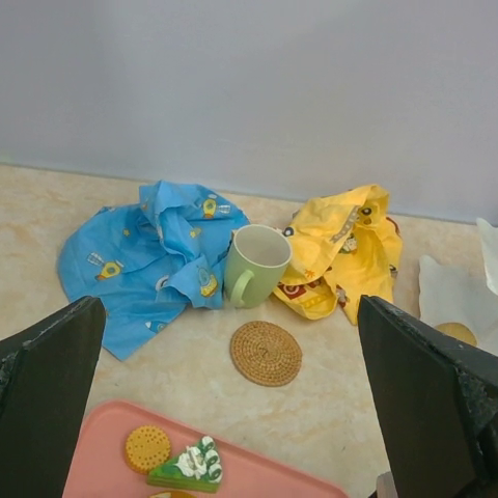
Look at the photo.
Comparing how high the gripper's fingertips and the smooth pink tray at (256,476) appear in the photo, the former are higher.
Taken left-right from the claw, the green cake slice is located 0.038 m left.
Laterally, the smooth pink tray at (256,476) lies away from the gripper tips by 0.030 m right.
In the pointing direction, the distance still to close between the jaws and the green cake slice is 0.033 m.
